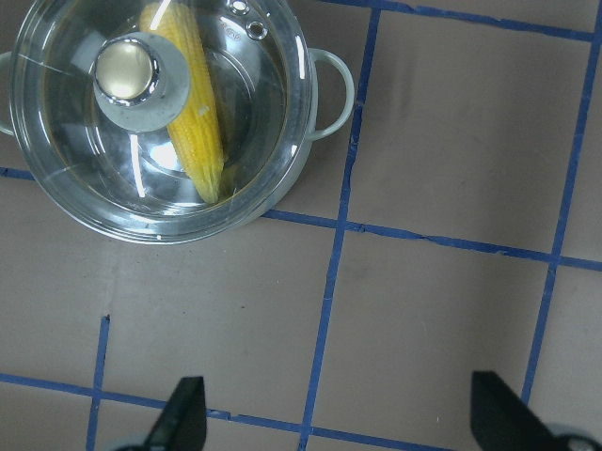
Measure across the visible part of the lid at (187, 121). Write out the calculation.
Physical size ~ 23.6 cm
Endpoints: (13, 121), (307, 121)
Size in pixels = 307 - 13 = 294 px
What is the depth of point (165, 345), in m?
0.503
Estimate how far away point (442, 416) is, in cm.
49.9
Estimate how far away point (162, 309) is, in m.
0.500
